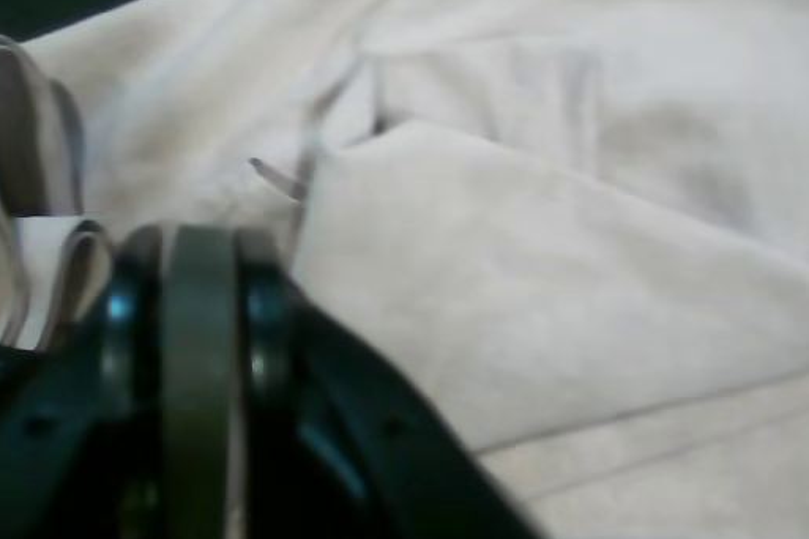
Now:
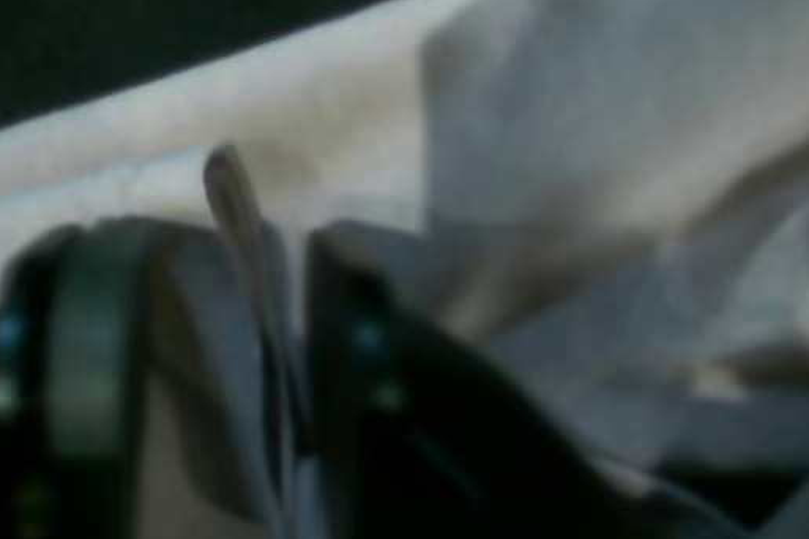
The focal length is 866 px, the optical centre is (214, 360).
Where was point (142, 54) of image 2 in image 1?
out of view
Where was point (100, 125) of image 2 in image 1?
[79, 32]
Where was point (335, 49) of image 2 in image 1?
out of view
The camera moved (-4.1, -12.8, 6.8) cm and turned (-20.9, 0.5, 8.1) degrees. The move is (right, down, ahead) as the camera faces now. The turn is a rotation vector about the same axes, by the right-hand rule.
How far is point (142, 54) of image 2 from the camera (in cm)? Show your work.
In image 1: out of view, so can't triangulate
Depth ≈ 11.7 cm
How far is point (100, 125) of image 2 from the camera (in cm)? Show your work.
In image 1: (79, 32)
Lens distortion: small
Without the rotation = (79, 32) rotated by (20.9, -0.5, -8.1) degrees = (-45, -378)
Disparity in y = -378 - 125 = -503 px
Pixels from centre = -378 - 360 = -738 px
Depth = (focal length · move down - pixels from centre · move ahead) / disparity = (866 · (-12.8) - (-738) · 6.8) / (-503) = (-11084.8 - (-5018.4)) / (-503) = -6066.4 / (-503) = 12.1 cm
